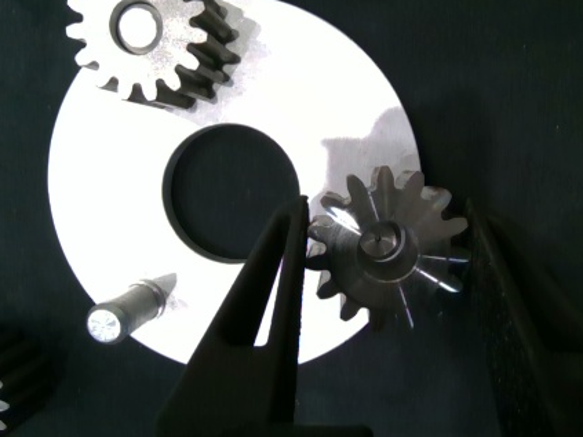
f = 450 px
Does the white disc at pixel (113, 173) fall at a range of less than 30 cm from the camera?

yes

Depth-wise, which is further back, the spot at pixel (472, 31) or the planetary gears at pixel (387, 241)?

the spot at pixel (472, 31)

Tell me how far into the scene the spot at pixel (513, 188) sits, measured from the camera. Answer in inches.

6.1 in

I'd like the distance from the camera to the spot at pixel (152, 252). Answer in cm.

17.1 cm

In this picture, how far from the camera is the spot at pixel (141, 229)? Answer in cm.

17.1 cm

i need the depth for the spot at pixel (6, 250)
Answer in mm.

190 mm

